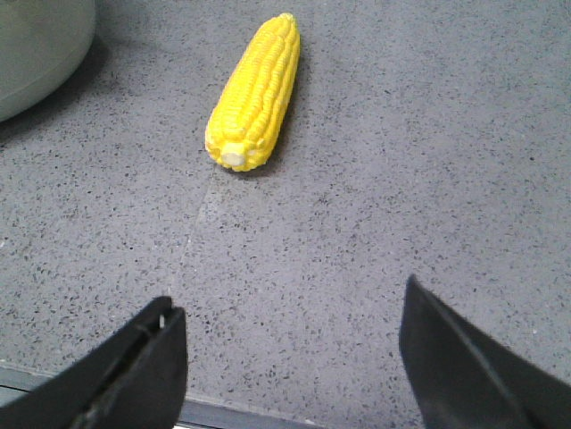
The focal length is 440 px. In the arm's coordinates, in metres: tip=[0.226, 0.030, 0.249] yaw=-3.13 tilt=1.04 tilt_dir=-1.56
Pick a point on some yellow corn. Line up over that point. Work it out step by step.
Yellow corn: at (244, 122)
Spot straight below the gripper: below the picture
Error right in the picture ≈ -0.029 m
Error up in the picture ≈ 0.181 m
Picture right, in the arm's axes = (cos(yaw), sin(yaw)) = (cos(-3.13), sin(-3.13)) = (-1.000, -0.012)
Picture up, in the arm's axes = (-sin(yaw), cos(yaw)) = (0.012, -1.000)
Move = error right * picture right + error up * picture up = -0.029 * (-1.000, -0.012) + 0.181 * (0.012, -1.000) = (0.031, -0.181) m
New position = tip + move = (0.226, 0.030) + (0.031, -0.181) = (0.257, -0.151) m
Distance to move = sqrt(0.031^2 + (-0.181)^2) = 0.184 m
Already lined up (within 0.02 m)? 0.184 >= 0.02, so no
